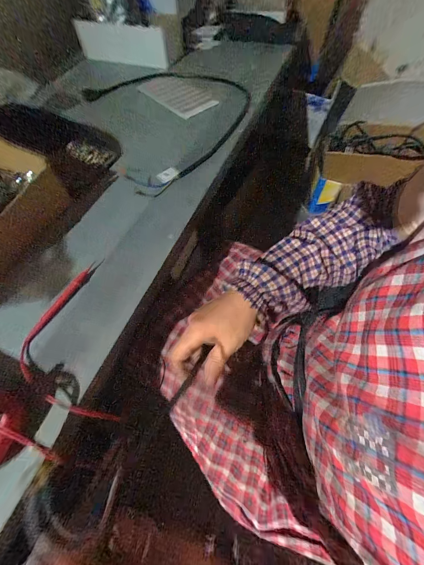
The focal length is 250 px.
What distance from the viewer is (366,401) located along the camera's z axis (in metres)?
0.184

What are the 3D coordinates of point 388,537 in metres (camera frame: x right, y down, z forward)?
(0.108, 0.156, 0.150)

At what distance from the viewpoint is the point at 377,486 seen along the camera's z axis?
0.505 feet

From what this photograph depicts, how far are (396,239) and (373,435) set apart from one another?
228mm

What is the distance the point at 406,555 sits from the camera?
0.140 m

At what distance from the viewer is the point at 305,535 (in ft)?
1.066

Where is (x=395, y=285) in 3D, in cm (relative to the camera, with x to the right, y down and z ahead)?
(14.7, 0.3, 19.7)

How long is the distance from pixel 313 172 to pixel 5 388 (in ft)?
3.735

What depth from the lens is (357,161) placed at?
94.0 cm

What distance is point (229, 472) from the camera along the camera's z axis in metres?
0.370

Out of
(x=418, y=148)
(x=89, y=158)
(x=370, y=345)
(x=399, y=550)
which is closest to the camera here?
(x=399, y=550)

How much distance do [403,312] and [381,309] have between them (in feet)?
0.075

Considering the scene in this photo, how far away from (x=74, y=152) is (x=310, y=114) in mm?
976

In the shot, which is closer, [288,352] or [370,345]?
[370,345]

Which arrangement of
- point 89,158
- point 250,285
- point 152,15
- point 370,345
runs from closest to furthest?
1. point 370,345
2. point 250,285
3. point 89,158
4. point 152,15

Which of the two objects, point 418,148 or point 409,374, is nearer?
point 409,374

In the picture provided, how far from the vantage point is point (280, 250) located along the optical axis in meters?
0.313

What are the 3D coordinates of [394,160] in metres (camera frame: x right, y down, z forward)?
(0.679, -0.454, 0.914)

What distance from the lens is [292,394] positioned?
332mm

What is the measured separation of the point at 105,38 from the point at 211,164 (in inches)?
25.66

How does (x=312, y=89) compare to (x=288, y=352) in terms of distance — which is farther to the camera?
(x=312, y=89)

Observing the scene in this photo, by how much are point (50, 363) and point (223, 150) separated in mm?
493

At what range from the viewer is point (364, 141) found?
3.017 feet
